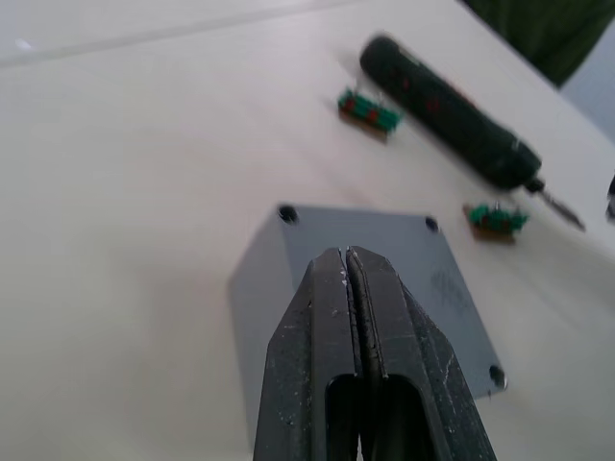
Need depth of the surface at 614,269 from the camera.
About 35.2 cm.
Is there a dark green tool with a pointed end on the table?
Yes, a dark green tool with a pointed end is lying on the table.
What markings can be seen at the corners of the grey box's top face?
There are dark round spots at its corners.
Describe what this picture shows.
A black gripper is in front of a grey box on a pale table, with a dark green tool and two small green parts lying behind it.
